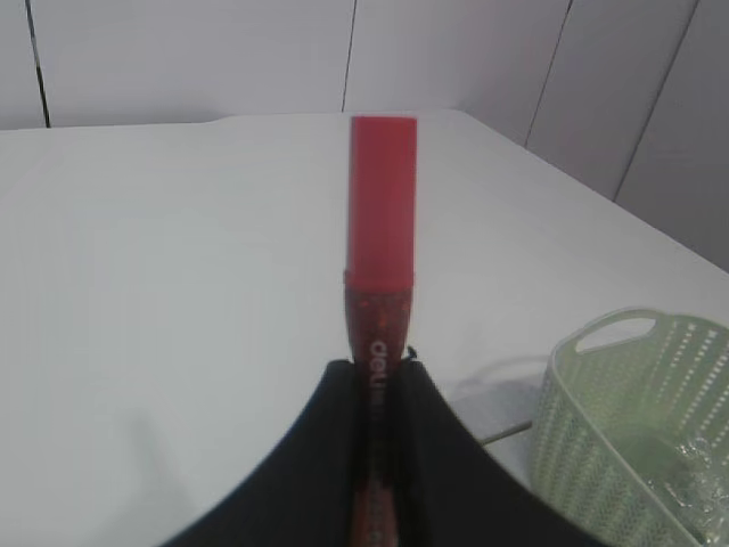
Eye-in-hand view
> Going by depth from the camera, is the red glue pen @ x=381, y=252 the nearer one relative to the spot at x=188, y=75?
yep
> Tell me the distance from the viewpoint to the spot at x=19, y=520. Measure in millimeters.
Looks like 284 millimetres.
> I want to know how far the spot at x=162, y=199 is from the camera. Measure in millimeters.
Close to 565 millimetres.
